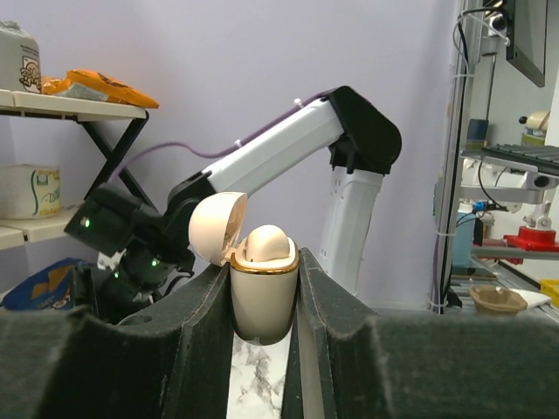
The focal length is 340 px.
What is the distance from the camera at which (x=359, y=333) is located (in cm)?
3.3

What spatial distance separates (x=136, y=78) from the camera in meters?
0.768

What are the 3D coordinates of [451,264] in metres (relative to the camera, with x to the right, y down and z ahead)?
(0.378, 0.115, 0.759)

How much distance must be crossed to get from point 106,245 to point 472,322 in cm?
39.6

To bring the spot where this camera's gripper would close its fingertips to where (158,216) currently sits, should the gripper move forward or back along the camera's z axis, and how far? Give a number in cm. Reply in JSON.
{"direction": "forward", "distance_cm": 23.9}

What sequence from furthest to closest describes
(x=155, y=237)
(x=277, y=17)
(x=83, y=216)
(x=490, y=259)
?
(x=490, y=259), (x=277, y=17), (x=155, y=237), (x=83, y=216)

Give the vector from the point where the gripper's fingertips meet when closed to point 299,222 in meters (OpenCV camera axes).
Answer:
(0.047, 0.001, 0.654)

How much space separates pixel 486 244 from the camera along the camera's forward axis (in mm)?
1260

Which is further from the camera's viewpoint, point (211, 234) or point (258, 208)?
point (258, 208)

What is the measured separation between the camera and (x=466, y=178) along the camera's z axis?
28.94 inches

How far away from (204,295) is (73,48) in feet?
2.961

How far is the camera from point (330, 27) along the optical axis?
0.712 m

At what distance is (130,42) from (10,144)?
0.387 meters

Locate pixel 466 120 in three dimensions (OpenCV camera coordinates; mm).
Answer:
(381, -191, 698)

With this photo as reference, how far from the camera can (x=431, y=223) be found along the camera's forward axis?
0.776m

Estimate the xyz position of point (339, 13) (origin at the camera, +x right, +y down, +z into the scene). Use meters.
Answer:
(0.120, -0.416, 0.705)

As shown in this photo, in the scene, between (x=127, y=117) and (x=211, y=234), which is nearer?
(x=211, y=234)

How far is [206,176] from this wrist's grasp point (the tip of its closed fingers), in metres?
0.266

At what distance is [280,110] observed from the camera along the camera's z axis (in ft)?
2.478

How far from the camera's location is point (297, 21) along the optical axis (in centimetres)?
71.5

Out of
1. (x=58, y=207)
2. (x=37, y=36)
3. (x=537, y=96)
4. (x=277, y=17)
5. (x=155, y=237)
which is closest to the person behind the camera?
(x=155, y=237)

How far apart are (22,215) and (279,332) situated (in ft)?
2.391

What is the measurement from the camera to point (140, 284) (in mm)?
402

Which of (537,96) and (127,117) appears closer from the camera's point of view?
(127,117)

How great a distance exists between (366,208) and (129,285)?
0.316m

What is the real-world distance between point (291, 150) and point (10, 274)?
830mm

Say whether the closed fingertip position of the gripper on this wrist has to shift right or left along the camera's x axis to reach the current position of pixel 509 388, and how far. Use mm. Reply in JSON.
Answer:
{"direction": "right", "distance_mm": 29}
